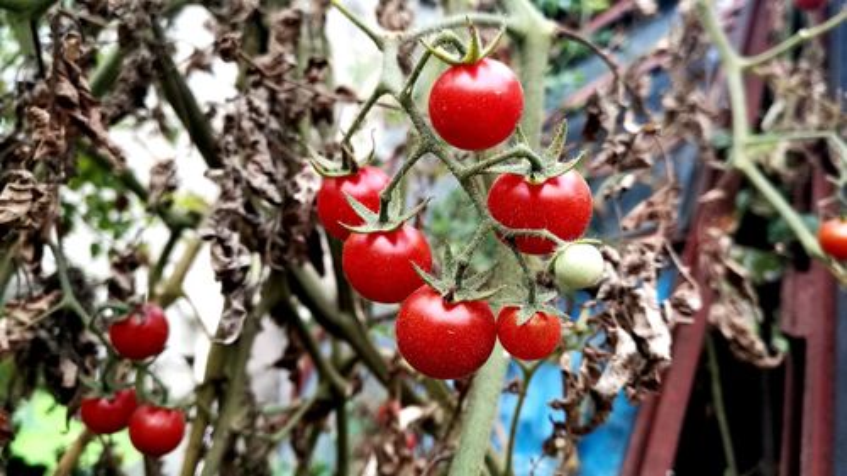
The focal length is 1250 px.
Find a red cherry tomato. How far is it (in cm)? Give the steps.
Location: (542, 207)
Opposite edges: (488, 204), (590, 210)
Size in pixels = sqrt((590 - 488)**2 + (210 - 204)**2) = 102 px
Actual size ~ 2.7 cm
Depth = focal length * actual size / size in pixels = 1250 * 2.7 / 102 = 33.1 cm
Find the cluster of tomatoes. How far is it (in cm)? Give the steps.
Location: (510, 204)
Opposite edges: (439, 376), (497, 61)
Size in pixels = sqrt((497 - 439)**2 + (376 - 61)**2) = 320 px
Actual size ~ 8.5 cm
Depth = focal length * actual size / size in pixels = 1250 * 8.5 / 320 = 33.2 cm
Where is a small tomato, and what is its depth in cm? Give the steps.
Location: (527, 334)
Opposite edges: (497, 327), (559, 339)
Size in pixels = sqrt((559 - 497)**2 + (339 - 327)**2) = 63 px
Actual size ~ 1.7 cm
Depth = focal length * actual size / size in pixels = 1250 * 1.7 / 63 = 33.7 cm
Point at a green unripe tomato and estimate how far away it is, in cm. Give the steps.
Location: (578, 266)
Opposite edges: (556, 282), (598, 251)
Size in pixels = sqrt((598 - 556)**2 + (282 - 251)**2) = 52 px
Actual size ~ 1.3 cm
Depth = focal length * actual size / size in pixels = 1250 * 1.3 / 52 = 31.2 cm
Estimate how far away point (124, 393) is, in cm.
49.7
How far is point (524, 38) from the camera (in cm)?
47.4
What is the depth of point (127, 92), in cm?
50.3
